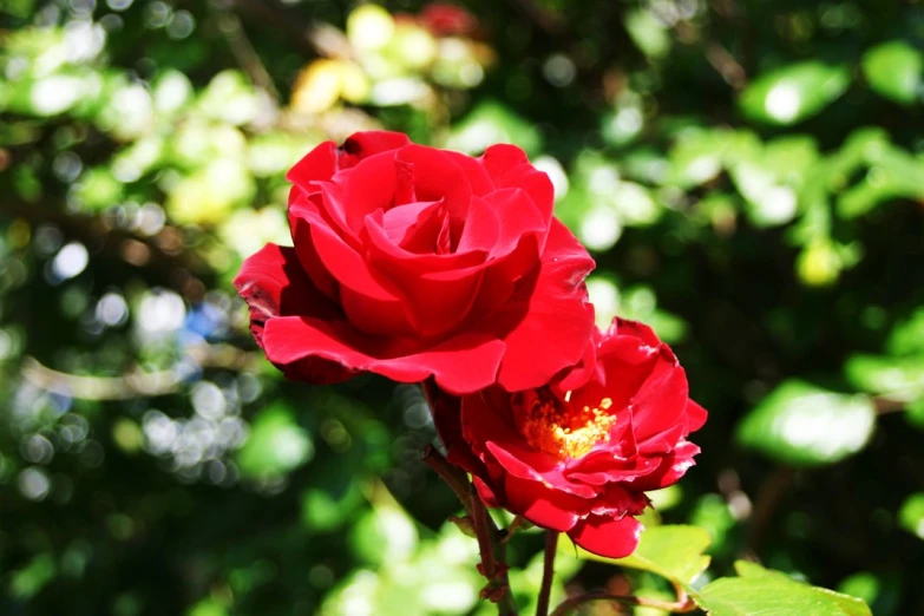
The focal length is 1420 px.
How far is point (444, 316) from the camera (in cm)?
32.6
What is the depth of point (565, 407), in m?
0.356
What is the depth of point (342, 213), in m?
0.328
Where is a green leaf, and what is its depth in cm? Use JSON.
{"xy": [664, 552], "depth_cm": 40.7}
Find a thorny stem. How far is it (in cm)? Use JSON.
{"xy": [492, 558], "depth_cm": 34.0}
